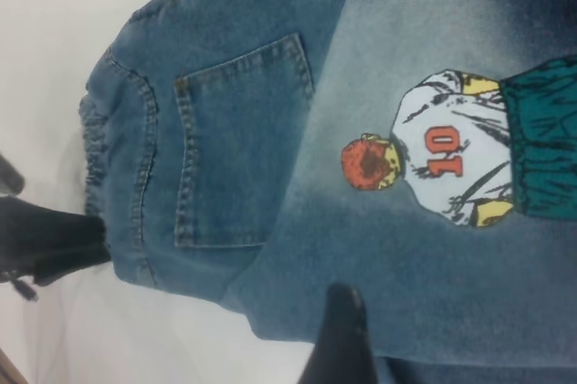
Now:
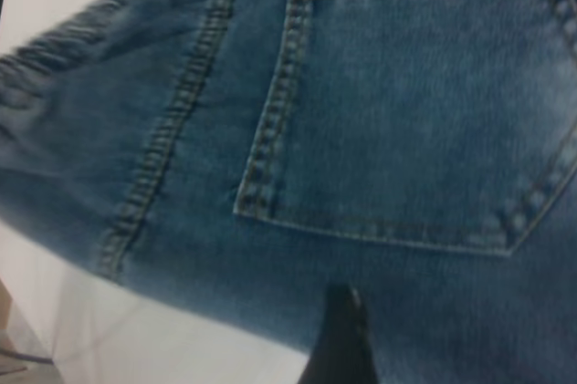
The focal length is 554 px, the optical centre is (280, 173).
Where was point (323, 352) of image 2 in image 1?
on the gripper
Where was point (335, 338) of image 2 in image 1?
on the gripper
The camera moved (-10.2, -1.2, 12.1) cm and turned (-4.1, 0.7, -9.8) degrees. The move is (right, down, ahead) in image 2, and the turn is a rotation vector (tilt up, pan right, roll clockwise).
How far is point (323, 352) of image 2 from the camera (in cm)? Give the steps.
Match in image 1: it moves with the camera, so can't triangulate
Depth by eye: about 9.4 cm
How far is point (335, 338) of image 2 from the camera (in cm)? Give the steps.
Match in image 1: it moves with the camera, so can't triangulate
Depth by eye: about 9.8 cm
